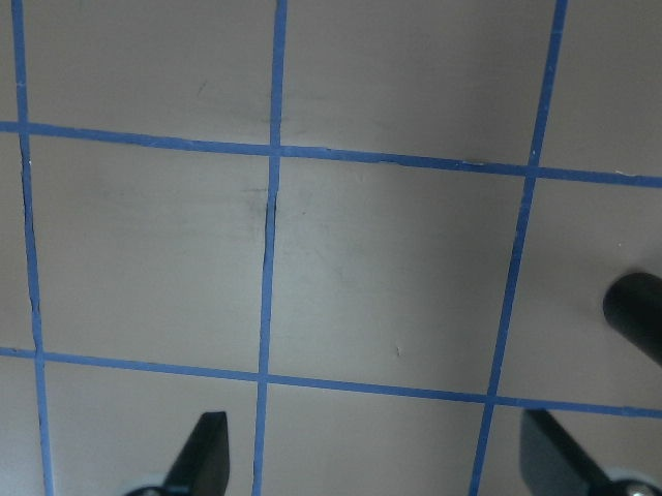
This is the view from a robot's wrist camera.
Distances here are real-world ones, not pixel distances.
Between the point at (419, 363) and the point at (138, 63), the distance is 15.7 in.
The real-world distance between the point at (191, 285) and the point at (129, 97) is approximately 7.4 in.
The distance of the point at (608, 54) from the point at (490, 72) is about 4.1 in.
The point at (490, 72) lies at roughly 16.8 in from the camera.
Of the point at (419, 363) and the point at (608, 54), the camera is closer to the point at (608, 54).
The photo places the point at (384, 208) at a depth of 18.1 in.
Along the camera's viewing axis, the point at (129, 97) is 17.5 in out.
